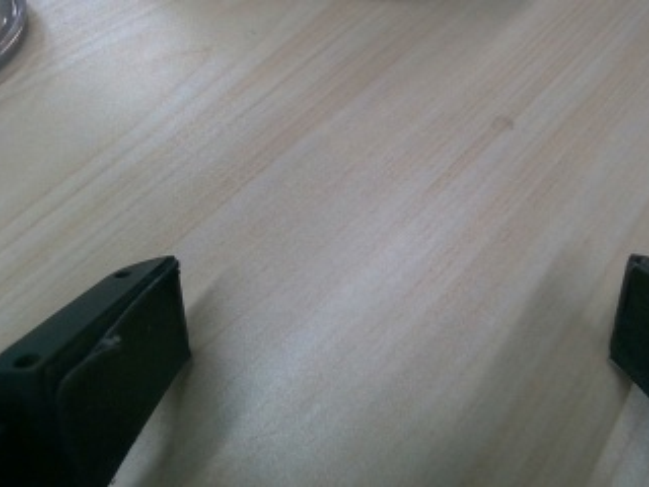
Q1. How far is pixel <100, 224> from where the picture was taken?
1. 115 mm
2. 202 mm
A1. 1. 115 mm

Q2. From the camera, how far is pixel <605, 120>?
1. 122 mm
2. 76 mm
A2. 1. 122 mm

Q3. Report the depth value at pixel <159, 214>.
1. 115 mm
2. 69 mm
A3. 1. 115 mm

Q4. At what distance from the camera does pixel <593, 313> appear?
1. 55 mm
2. 97 mm
3. 173 mm
4. 308 mm
A4. 2. 97 mm

Q5. From this vantage point, how far off is pixel <552, 234>?
1. 193 mm
2. 107 mm
3. 59 mm
A5. 2. 107 mm

